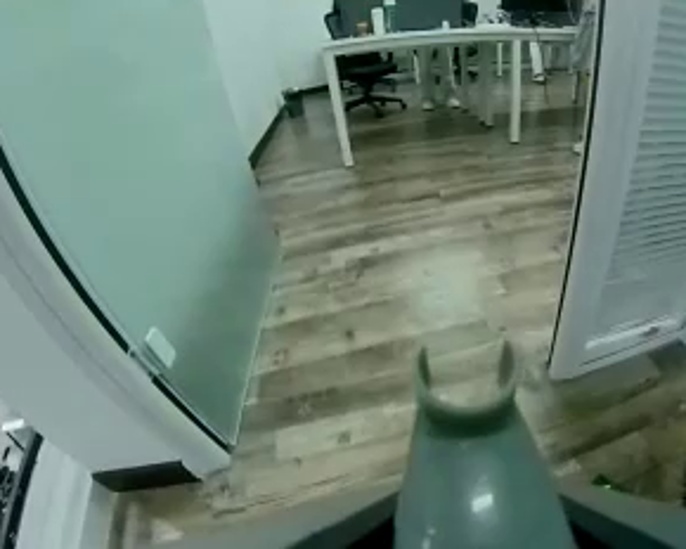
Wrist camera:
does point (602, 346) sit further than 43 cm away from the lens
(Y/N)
Y

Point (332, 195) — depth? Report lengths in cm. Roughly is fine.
Approximately 219 cm

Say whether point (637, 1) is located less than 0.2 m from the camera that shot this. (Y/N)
N

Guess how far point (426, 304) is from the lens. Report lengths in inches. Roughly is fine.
Approximately 48 in

